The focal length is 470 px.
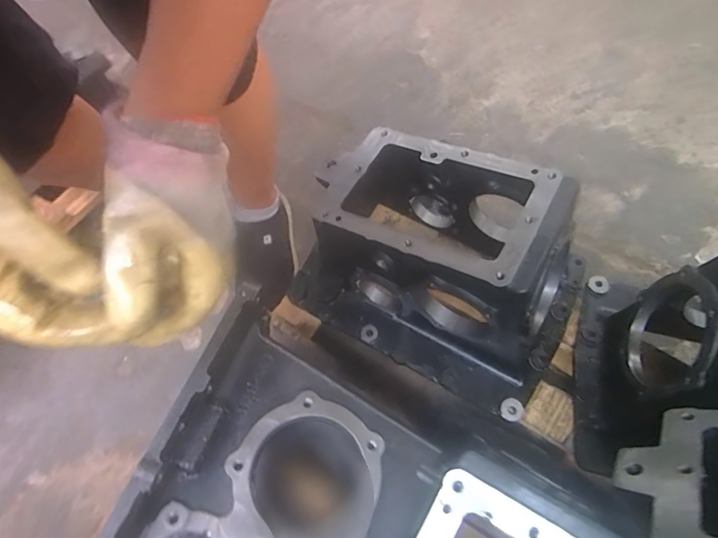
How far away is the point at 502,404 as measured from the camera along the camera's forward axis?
63.1 centimetres

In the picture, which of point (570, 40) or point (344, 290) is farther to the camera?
point (570, 40)

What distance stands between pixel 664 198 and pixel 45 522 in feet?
3.98

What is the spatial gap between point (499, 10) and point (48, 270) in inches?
51.04

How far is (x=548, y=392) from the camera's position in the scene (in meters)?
0.64

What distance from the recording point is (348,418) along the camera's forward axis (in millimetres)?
450

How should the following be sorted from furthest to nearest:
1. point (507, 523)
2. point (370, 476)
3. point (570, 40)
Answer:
1. point (570, 40)
2. point (370, 476)
3. point (507, 523)

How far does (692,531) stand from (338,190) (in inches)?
18.69

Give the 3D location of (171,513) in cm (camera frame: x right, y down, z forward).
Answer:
(-15.2, 19.9, 39.7)

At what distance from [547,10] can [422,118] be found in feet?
1.69

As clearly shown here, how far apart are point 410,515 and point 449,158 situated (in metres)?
0.40

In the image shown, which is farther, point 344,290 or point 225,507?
point 344,290

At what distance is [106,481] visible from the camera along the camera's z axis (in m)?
0.77

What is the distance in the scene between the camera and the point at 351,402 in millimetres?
460

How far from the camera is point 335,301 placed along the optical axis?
0.71 m

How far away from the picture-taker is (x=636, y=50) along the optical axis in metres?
1.08

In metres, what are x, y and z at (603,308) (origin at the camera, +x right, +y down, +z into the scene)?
(0.362, 0.059, 0.679)

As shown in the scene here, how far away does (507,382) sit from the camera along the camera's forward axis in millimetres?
642

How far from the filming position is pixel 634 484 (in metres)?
0.40

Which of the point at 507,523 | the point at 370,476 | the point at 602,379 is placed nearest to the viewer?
the point at 507,523

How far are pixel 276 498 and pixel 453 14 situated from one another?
1.22m

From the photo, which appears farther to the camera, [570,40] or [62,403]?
[570,40]

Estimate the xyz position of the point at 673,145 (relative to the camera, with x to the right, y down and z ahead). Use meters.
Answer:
(0.658, -0.259, 0.952)
